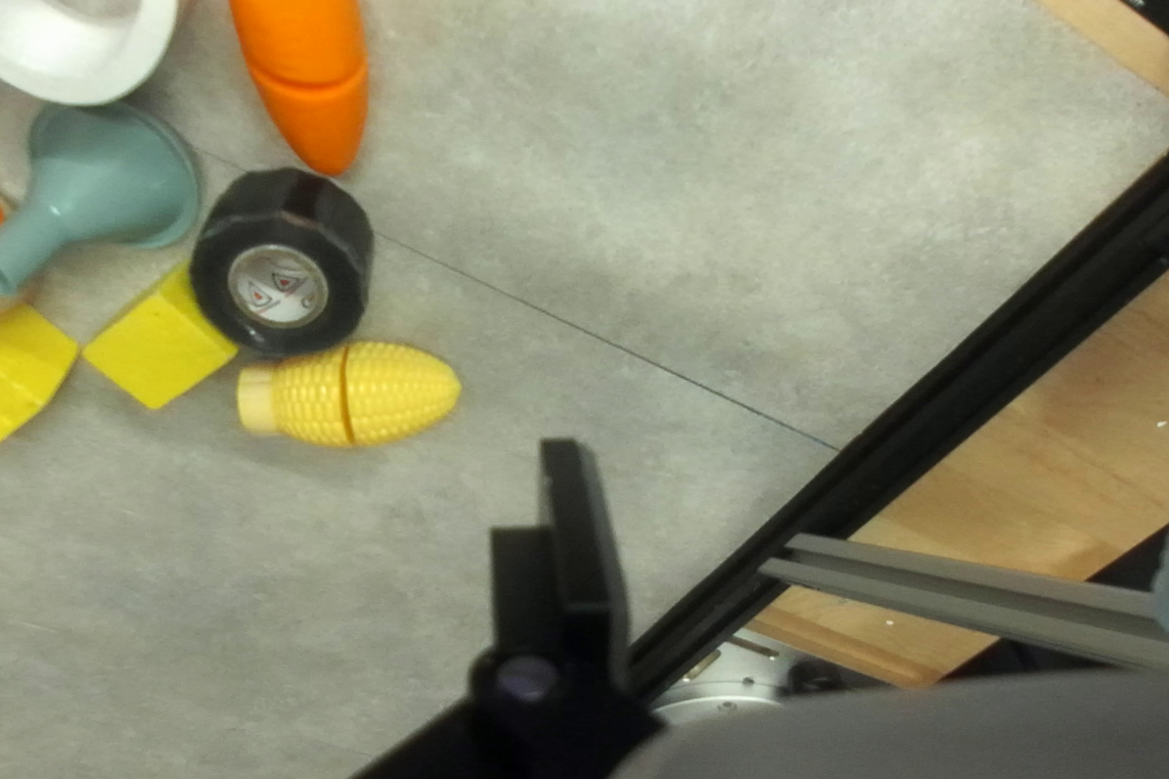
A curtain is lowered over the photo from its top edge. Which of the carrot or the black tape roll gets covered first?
the carrot
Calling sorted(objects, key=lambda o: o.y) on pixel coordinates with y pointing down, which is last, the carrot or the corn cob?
the corn cob
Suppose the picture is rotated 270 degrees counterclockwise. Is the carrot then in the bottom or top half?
top
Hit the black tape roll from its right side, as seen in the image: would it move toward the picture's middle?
no
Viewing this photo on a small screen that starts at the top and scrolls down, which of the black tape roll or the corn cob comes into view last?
the corn cob
